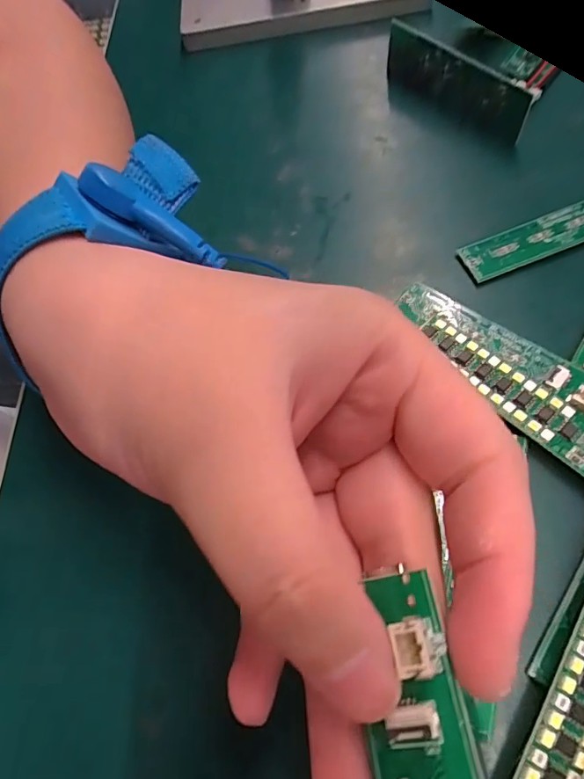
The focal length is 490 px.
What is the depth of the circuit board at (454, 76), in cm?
22.4
